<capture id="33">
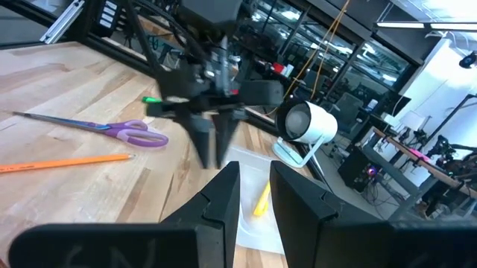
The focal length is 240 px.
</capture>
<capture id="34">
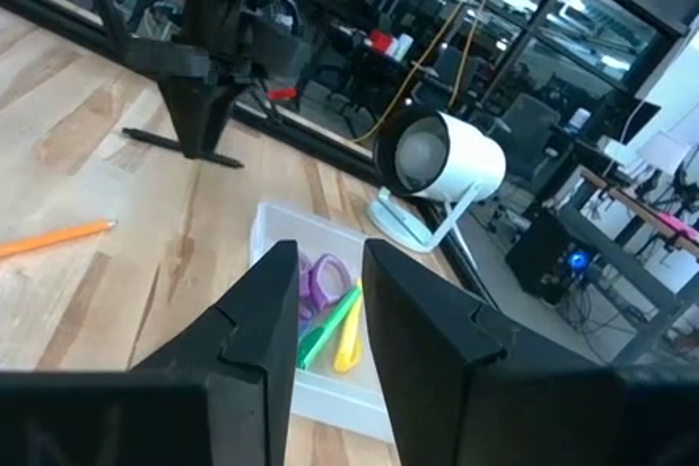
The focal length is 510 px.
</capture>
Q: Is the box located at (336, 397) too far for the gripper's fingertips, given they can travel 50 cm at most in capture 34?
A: No
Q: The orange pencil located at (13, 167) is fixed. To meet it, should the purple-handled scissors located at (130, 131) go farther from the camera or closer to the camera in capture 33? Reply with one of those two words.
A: Closer
